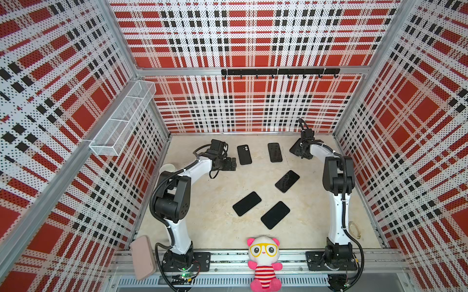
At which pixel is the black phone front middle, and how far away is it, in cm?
(252, 199), 93.0 cm
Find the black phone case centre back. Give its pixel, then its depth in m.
(245, 157), 1.100 m
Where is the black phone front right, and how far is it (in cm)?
(279, 210), 89.5 cm
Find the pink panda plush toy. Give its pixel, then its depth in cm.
(263, 252), 70.2 cm
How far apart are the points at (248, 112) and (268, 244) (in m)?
0.776
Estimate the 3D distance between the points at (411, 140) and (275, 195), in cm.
62.4
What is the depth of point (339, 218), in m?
0.644
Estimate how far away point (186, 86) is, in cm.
99.6
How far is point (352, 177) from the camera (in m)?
0.639
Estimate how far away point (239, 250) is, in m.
0.782
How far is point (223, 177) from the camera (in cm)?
102.3
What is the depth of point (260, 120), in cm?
122.1
